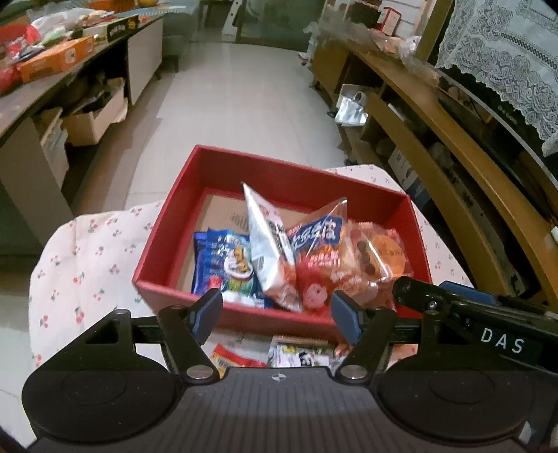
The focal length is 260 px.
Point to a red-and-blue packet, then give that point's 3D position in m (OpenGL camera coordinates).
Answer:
(317, 251), at (0.041, -0.016, -0.259)

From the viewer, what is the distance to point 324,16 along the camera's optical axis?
1220 mm

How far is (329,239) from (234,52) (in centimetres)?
198.4

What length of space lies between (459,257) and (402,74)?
633mm

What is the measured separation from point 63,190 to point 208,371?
64.2 cm

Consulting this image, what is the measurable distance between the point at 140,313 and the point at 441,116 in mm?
697

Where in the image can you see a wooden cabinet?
[436,139]

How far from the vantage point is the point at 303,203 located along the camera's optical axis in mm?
342

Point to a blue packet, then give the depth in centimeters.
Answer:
[223,258], 24.9 centimeters

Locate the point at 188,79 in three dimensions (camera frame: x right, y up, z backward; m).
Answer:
(-0.484, 0.852, -1.175)

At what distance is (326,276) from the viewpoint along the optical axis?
0.781ft

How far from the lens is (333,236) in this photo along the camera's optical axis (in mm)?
267

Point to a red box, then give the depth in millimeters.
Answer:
(265, 174), 313 millimeters

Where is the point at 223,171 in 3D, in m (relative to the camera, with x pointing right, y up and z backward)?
(-0.067, 0.080, -0.314)

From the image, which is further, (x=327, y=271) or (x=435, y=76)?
(x=435, y=76)

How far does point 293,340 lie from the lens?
0.753 ft

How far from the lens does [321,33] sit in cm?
109.5

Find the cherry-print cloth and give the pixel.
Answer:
(87, 261)

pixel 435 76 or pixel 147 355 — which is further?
pixel 435 76

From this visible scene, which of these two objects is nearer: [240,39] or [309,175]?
[309,175]

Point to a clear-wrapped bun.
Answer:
(380,254)

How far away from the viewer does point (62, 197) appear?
36.8cm

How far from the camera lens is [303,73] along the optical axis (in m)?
1.539
